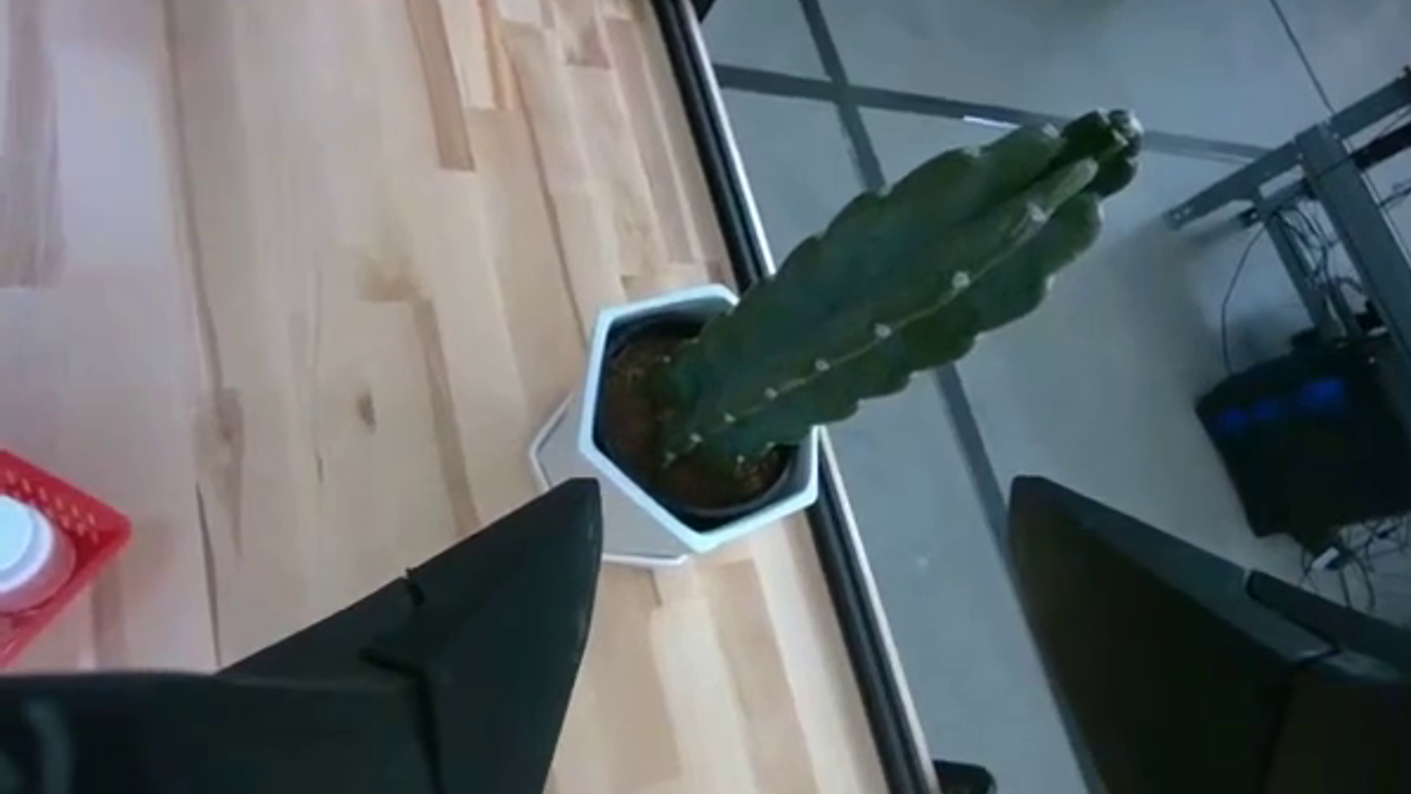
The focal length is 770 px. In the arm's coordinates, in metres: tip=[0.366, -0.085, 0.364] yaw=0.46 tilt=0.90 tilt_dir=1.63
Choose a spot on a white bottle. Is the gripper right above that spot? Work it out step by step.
White bottle: at (38, 568)
Going straight down, the gripper lands at: (460, 689)
Gap right in the picture ≈ -0.175 m
Gap up in the picture ≈ 0.033 m
Picture right, in the arm's axes = (cos(yaw), sin(yaw)) = (cos(0.46), sin(0.46)) = (0.896, 0.444)
Picture up, in the arm's axes = (-sin(yaw), cos(yaw)) = (-0.444, 0.896)
Move = gap right · picture right + gap up · picture up = -0.175 · (0.896, 0.444) + 0.033 · (-0.444, 0.896) = (-0.171, -0.048) m
New position = tip + move = (0.366, -0.085) + (-0.171, -0.048) = (0.195, -0.133) m
Length of the move = √((-0.171)² + (-0.048)²) = 0.178 m
Lined up (within 0.02 m)? 0.178 ≥ 0.02, so no
